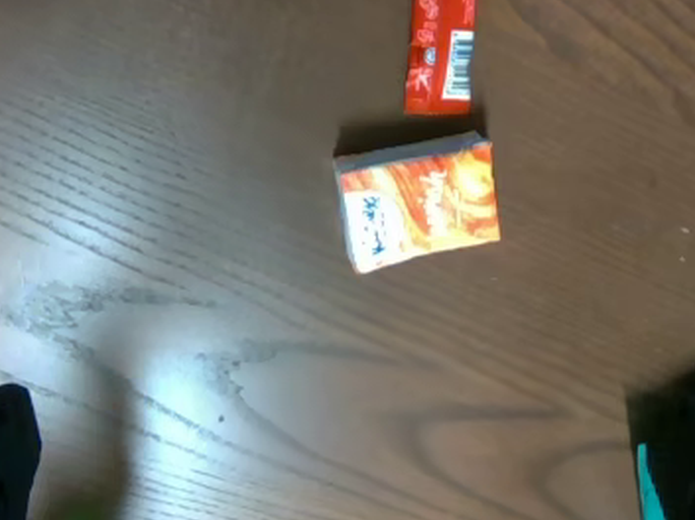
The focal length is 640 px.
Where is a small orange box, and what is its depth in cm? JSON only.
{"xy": [418, 188], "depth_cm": 29.5}
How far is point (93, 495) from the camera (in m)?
0.345
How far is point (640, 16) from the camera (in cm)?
32.3
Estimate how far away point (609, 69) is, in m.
0.328
